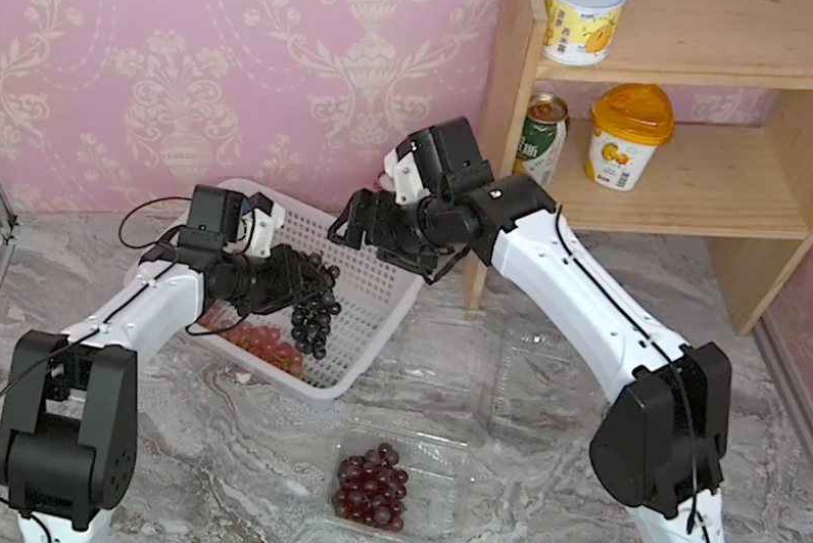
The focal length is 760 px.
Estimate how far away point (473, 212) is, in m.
0.70
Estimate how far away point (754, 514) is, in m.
0.92
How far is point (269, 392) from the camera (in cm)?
102.7
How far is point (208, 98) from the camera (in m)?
1.09
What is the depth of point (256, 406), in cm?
101.4
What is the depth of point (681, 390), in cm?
63.1
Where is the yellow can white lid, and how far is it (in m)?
(583, 14), 0.732 m
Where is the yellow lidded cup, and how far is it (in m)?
(629, 122), 0.896 m
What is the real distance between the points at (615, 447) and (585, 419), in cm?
41.0
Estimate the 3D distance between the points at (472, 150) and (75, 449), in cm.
45.8
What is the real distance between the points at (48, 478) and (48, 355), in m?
0.09
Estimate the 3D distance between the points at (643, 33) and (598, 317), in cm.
37.8
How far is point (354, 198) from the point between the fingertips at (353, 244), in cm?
9.7
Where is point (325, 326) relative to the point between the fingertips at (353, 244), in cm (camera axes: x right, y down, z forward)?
-3.5, 10.3, 4.8
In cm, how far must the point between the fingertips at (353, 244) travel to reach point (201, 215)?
20.3
